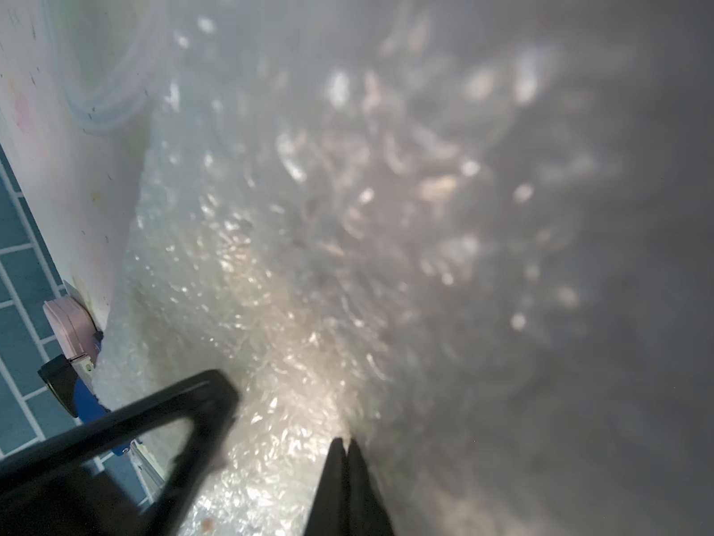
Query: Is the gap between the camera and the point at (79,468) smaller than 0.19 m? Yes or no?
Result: Yes.
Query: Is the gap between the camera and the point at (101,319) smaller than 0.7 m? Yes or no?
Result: Yes.
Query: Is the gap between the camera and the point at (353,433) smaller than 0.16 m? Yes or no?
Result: Yes.
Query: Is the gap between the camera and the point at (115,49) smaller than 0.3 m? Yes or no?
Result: Yes.
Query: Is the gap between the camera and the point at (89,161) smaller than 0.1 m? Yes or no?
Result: No.
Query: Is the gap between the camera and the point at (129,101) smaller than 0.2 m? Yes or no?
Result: Yes.
